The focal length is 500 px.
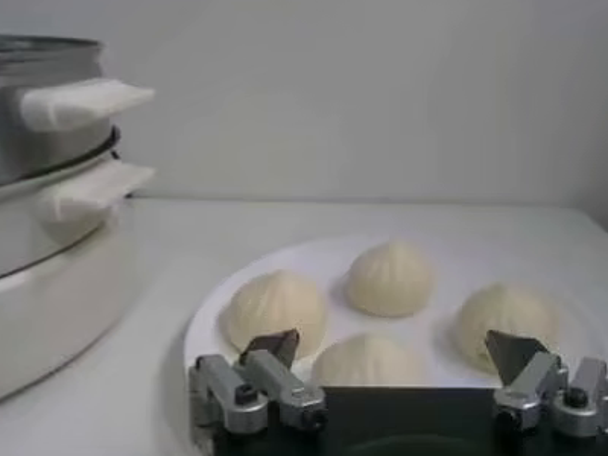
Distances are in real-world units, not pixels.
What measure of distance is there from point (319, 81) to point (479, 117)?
0.648ft

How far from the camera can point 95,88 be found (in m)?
0.337

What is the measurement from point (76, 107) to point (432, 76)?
1.303 feet

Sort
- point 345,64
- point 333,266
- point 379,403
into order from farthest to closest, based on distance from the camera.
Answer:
point 345,64 > point 333,266 > point 379,403

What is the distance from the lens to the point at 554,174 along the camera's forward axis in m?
0.592

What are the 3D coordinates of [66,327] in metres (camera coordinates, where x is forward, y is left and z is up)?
(0.376, 0.166, -0.070)

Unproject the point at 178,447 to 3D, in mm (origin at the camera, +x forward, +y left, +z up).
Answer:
(303, 72, -128)

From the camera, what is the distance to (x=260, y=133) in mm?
630

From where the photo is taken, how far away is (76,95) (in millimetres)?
321

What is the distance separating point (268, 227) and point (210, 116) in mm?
158

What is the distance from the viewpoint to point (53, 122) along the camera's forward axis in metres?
0.310

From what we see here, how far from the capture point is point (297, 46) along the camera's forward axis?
585 mm

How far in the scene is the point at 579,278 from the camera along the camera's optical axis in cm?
46.5

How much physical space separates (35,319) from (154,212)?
0.301 m

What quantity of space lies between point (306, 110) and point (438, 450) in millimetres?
520

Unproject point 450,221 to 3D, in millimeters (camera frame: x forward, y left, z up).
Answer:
(594, -180, 8)

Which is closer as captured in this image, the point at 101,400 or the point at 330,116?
the point at 101,400

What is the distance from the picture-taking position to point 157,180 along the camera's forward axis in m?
0.674

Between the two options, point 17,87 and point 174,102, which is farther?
point 174,102

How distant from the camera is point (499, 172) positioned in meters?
0.601

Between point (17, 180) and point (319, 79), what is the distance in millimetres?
367

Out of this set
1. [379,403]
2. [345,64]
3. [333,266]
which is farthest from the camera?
[345,64]

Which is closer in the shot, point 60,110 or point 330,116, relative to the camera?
point 60,110
